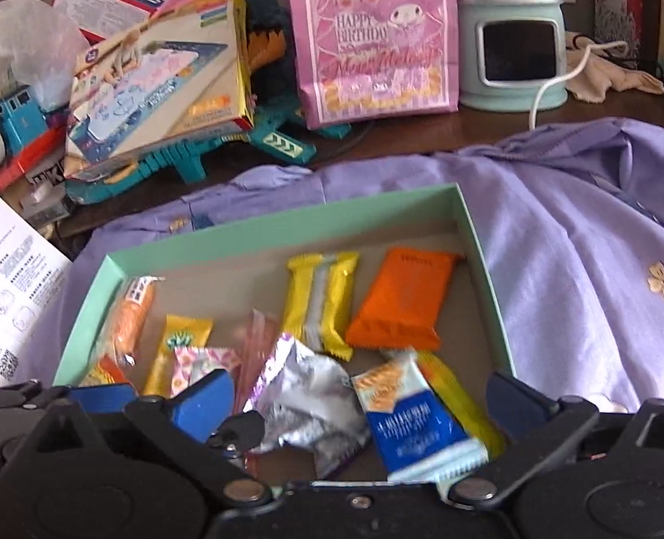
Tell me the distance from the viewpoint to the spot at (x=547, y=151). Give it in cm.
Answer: ~38.4 cm
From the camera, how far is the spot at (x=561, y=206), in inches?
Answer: ~13.6 in
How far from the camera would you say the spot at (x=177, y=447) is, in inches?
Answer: ~2.6 in
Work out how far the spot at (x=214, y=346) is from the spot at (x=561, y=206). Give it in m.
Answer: ~0.363 m
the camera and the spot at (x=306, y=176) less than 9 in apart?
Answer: no
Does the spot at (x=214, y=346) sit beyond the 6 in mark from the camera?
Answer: yes
